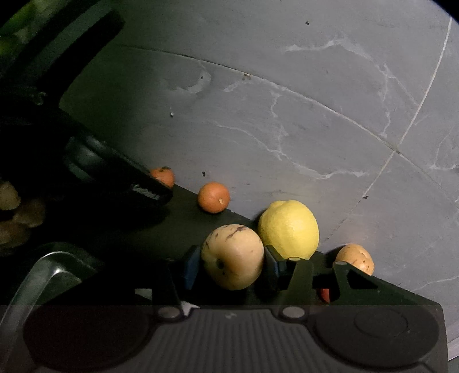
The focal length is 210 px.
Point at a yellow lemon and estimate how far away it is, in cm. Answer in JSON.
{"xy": [289, 227], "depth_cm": 19.5}
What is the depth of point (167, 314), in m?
0.055
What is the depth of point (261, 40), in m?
0.150
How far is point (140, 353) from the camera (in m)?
0.037
